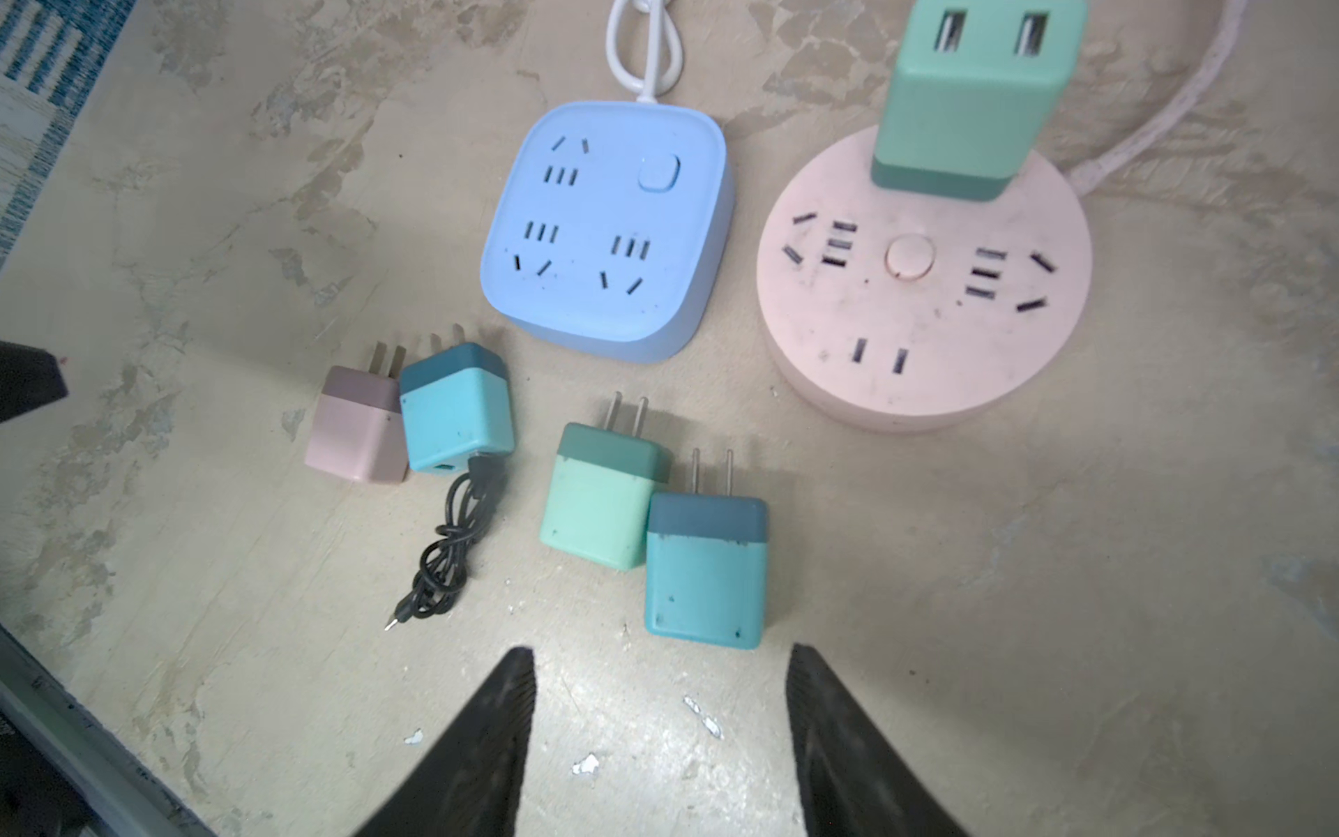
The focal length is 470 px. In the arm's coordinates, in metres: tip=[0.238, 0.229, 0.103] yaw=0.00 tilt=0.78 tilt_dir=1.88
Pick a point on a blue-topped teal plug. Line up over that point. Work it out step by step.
Blue-topped teal plug: at (704, 530)
Going straight down, the gripper lands at: (713, 630)
Gap right in the picture ≈ -0.002 m
Gap up in the picture ≈ 0.029 m
Picture right, in the arm's axes = (cos(yaw), sin(yaw)) = (cos(0.00), sin(0.00)) = (1.000, 0.000)
Picture up, in the arm's axes = (-sin(yaw), cos(yaw)) = (0.000, 1.000)
Move = gap right × picture right + gap up × picture up = -0.002 × (1.000, 0.000) + 0.029 × (0.000, 1.000) = (-0.002, 0.029) m
Target = tip + move = (0.238, 0.229) + (-0.002, 0.029) = (0.236, 0.258) m
Distance to move = √((-0.002)² + 0.029²) = 0.029 m
Lined up to begin with (within 0.02 m)? 0.029 ≥ 0.02, so no
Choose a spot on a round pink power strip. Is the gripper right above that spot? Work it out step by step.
Round pink power strip: at (923, 298)
Going straight down, the gripper lands at: (713, 630)
Gap right in the picture ≈ 0.073 m
Gap up in the picture ≈ 0.096 m
Picture right, in the arm's axes = (cos(yaw), sin(yaw)) = (cos(0.00), sin(0.00)) = (1.000, 0.000)
Picture up, in the arm's axes = (-sin(yaw), cos(yaw)) = (0.000, 1.000)
Move = gap right × picture right + gap up × picture up = 0.073 × (1.000, 0.000) + 0.096 × (0.000, 1.000) = (0.073, 0.096) m
Target = tip + move = (0.238, 0.229) + (0.073, 0.096) = (0.311, 0.325) m
Distance to move = √(0.073² + 0.096²) = 0.121 m
Lined up (within 0.02 m)? 0.121 ≥ 0.02, so no
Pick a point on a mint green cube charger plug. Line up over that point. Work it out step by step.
Mint green cube charger plug: at (611, 469)
Going straight down, the gripper lands at: (713, 630)
Gap right in the picture ≈ -0.036 m
Gap up in the picture ≈ 0.051 m
Picture right, in the arm's axes = (cos(yaw), sin(yaw)) = (cos(0.00), sin(0.00)) = (1.000, 0.000)
Picture up, in the arm's axes = (-sin(yaw), cos(yaw)) = (0.000, 1.000)
Move = gap right × picture right + gap up × picture up = -0.036 × (1.000, 0.000) + 0.051 × (0.000, 1.000) = (-0.036, 0.051) m
Target = tip + move = (0.238, 0.229) + (-0.036, 0.051) = (0.202, 0.280) m
Distance to move = √((-0.036)² + 0.051²) = 0.062 m
Lined up to begin with (within 0.02 m)? 0.062 ≥ 0.02, so no
